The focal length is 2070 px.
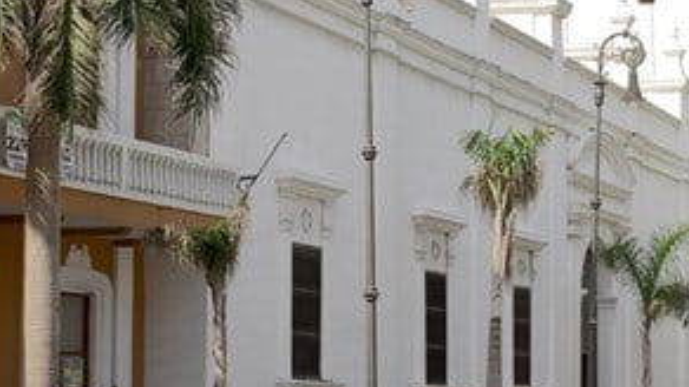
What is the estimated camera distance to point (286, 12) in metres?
32.8

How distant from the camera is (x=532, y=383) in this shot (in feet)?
143

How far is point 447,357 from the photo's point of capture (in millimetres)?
39052

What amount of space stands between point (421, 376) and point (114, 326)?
989 centimetres

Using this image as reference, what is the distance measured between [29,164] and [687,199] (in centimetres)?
3926

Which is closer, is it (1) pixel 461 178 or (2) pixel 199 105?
(2) pixel 199 105

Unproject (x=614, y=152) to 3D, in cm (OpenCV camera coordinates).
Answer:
(662, -101, 5066)

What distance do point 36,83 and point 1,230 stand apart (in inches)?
231

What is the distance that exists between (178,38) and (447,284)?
18.1 metres

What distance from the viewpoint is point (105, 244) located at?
28402 millimetres

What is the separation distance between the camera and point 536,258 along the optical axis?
145ft

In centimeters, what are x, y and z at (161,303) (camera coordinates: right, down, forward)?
(-262, 157, 2981)

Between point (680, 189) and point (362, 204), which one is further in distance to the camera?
point (680, 189)

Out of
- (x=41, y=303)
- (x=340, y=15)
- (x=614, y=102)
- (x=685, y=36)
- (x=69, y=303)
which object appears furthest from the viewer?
(x=685, y=36)

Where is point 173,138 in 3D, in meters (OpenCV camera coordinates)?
(-2.42, -0.79, 29.46)

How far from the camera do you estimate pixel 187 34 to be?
71.2 ft

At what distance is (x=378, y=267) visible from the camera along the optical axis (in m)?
35.7

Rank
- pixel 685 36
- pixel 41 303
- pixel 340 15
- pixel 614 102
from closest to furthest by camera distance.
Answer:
1. pixel 41 303
2. pixel 340 15
3. pixel 614 102
4. pixel 685 36

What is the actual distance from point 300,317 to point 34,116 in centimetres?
1241

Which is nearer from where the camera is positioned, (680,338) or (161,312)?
(161,312)

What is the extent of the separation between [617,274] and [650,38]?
16.6 metres

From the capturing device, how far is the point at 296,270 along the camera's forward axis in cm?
3297

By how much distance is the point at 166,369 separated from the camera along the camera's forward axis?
2968 cm
